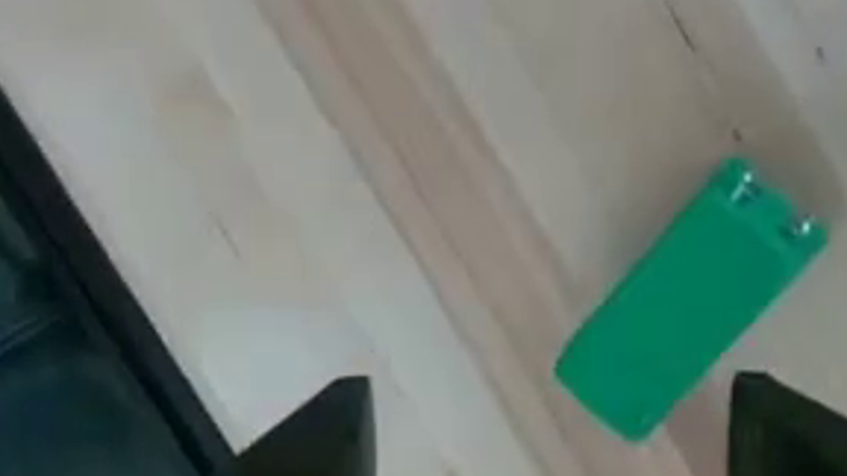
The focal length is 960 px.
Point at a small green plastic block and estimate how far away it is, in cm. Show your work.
Pixel: (736, 245)
Opposite edges: (593, 413), (781, 195)
Apparent span = sqrt((781 - 593)^2 + (413 - 195)^2) = 288 px
Real span: about 3.9 cm
Distance = focal length * real span / apparent span = 960 * 3.9 / 288 = 13.0 cm
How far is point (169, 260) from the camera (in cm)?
20.0
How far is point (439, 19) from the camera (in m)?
0.151
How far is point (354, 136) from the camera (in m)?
0.167
